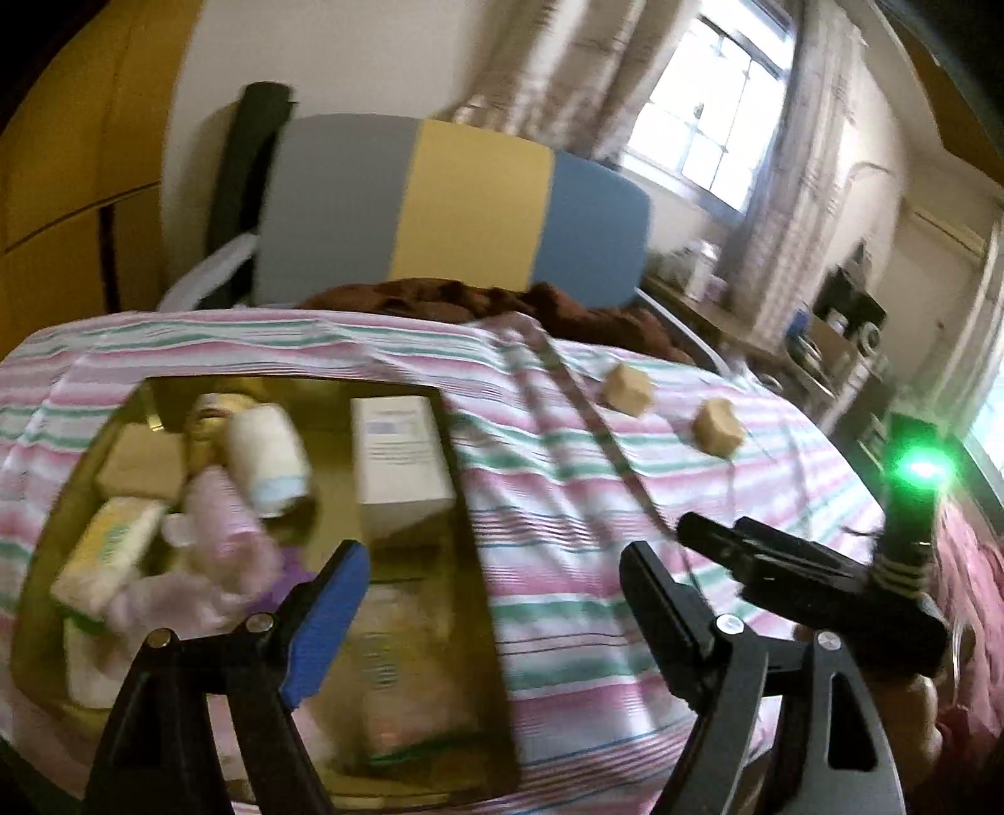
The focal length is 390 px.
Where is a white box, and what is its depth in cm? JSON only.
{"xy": [402, 476], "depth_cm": 22.0}
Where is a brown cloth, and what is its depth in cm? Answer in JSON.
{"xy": [423, 298], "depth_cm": 69.2}
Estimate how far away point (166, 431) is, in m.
0.248
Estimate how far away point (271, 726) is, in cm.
4.3
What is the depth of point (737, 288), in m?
1.392
